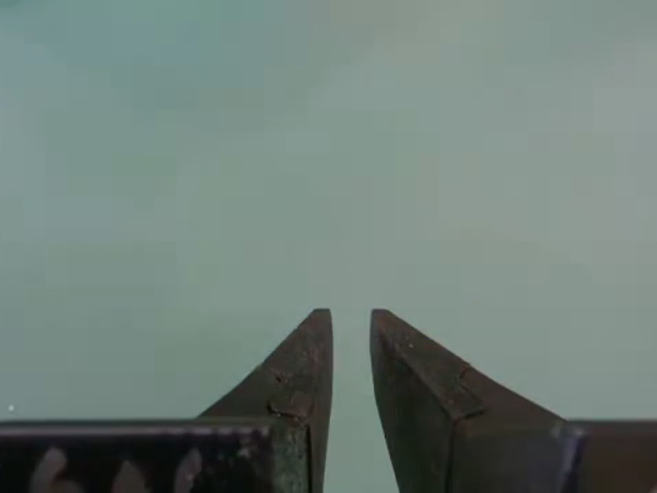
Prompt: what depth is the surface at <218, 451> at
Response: 3.5 cm

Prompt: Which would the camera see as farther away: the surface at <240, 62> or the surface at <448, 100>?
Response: the surface at <448, 100>

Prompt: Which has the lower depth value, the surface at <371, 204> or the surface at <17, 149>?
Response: the surface at <17, 149>

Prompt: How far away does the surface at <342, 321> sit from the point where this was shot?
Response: 18.8 cm

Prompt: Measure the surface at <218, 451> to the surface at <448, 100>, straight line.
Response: 23.4 cm

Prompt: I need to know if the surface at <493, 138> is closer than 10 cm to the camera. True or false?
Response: false

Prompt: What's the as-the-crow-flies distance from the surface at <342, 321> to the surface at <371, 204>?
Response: 5.6 cm

